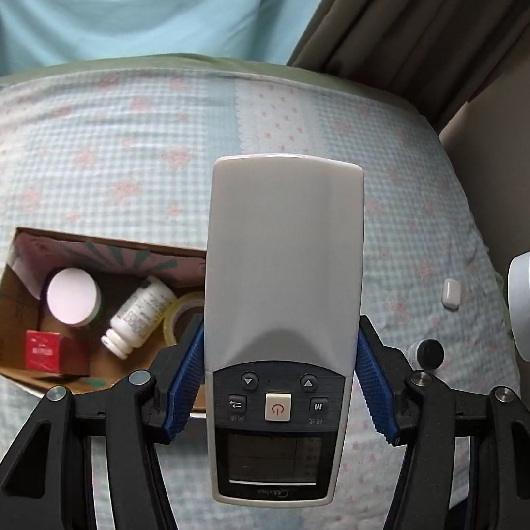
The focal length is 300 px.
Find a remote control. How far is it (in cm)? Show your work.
Position in the image: (283, 259)
Edge pixels: (205, 327), (357, 334)
Size in the image = sqrt((357 - 205)**2 + (334 - 327)**2) = 152 px
Real size ~ 5.6 cm
Depth = focal length * real size / size in the image = 300 * 5.6 / 152 = 11.1 cm
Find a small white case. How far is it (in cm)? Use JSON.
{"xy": [450, 293], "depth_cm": 51.0}
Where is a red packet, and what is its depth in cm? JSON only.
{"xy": [41, 348], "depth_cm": 21.0}
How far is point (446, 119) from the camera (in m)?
0.842
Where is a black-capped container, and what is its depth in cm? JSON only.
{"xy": [429, 353], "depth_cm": 41.6}
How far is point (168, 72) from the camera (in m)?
0.539
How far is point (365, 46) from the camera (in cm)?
66.4
